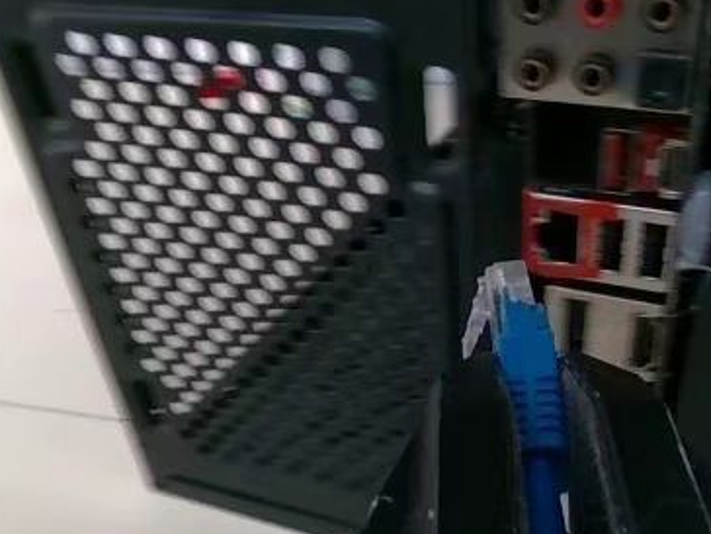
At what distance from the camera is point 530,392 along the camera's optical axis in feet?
0.289

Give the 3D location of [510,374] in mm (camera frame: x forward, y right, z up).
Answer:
(91, 19, -13)

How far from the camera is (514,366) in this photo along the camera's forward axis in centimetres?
9.2

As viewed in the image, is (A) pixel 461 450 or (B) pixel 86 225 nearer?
(A) pixel 461 450

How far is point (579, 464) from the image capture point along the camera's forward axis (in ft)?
0.244

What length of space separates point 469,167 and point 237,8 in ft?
0.188

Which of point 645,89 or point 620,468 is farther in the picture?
point 645,89

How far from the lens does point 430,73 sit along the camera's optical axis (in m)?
0.151

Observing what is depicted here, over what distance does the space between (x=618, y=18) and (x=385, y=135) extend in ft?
0.172

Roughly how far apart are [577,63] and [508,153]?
0.024 meters

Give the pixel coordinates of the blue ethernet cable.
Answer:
(534, 429)

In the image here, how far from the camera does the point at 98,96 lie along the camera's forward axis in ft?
0.621

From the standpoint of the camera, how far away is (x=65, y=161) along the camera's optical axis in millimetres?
207

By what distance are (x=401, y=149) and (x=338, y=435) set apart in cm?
9.9

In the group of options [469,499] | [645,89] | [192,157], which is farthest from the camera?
[192,157]

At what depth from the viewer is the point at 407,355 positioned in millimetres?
195

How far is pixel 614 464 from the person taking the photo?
0.066 metres

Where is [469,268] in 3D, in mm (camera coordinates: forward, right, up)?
(171, 26, -1)
